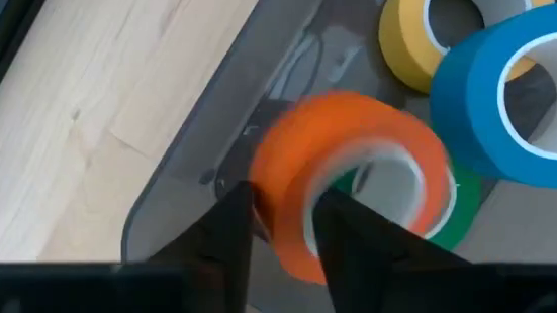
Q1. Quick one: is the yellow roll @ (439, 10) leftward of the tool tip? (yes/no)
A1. no

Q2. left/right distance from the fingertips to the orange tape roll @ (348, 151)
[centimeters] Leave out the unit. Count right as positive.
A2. +1.8

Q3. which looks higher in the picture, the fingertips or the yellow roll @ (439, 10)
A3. the yellow roll @ (439, 10)

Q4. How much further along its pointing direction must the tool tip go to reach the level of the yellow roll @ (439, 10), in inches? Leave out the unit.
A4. 2.6

